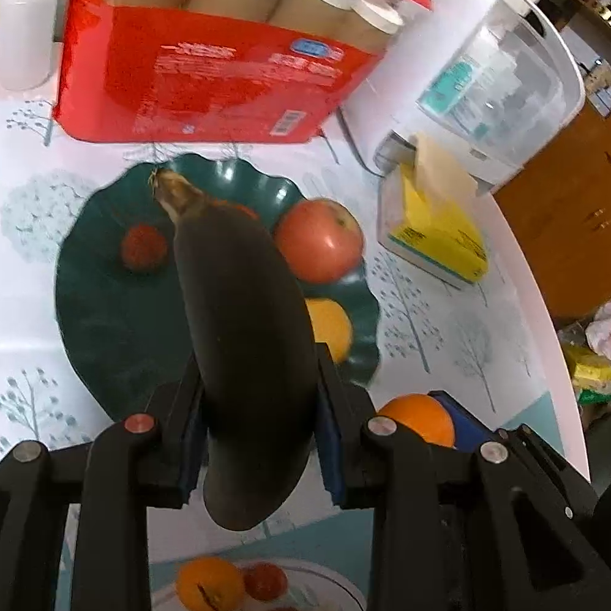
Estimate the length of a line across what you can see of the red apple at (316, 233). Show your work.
True size ≈ 6.4 cm
Edge pixels: (299, 203), (341, 276)
Size in pixels = √((341 − 299)² + (276 − 203)²) = 84 px
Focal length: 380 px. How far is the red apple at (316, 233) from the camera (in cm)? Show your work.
Distance from the camera = focal length × true size ÷ size in pixels = 380 × 6.4 ÷ 84 = 29.0 cm
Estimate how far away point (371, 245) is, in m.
0.376
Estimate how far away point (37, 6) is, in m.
0.235
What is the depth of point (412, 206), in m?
0.357
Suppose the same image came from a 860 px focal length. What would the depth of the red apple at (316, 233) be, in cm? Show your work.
Distance from the camera = focal length × true size ÷ size in pixels = 860 × 6.4 ÷ 84 = 65.5 cm
